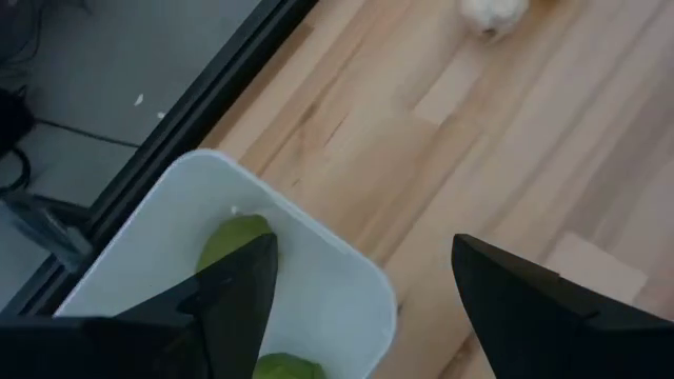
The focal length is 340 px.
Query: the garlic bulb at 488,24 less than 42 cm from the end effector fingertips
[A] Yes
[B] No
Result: [A] Yes
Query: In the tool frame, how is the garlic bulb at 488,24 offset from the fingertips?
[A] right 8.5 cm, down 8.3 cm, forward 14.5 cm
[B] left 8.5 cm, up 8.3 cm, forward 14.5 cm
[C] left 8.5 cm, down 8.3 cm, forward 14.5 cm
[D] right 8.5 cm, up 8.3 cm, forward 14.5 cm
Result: [D] right 8.5 cm, up 8.3 cm, forward 14.5 cm
